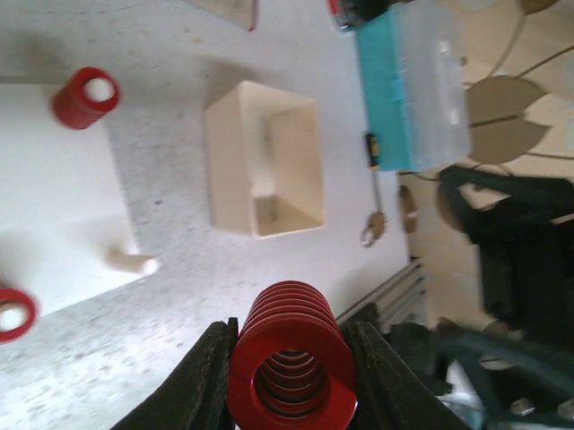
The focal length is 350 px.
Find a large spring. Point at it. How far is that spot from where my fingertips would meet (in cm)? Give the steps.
Where the fingertips would meet: pixel (295, 342), depth ≈ 9.5 cm
Large spring: pixel (291, 372), depth ≈ 9.9 cm
Ahead = object depth − fingertip depth = 9.9 − 9.5 = 0.4 cm
Right of the fingertips ≈ -0.1 cm
Down from the fingertips ≈ 1.0 cm
Straight-line distance = √(ahead² + right² + down²) = √(0.4² + (-0.1)² + 1.0²) = 1.1 cm
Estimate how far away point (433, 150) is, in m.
0.56
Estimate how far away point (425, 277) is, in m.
0.76
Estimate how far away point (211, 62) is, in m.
0.38
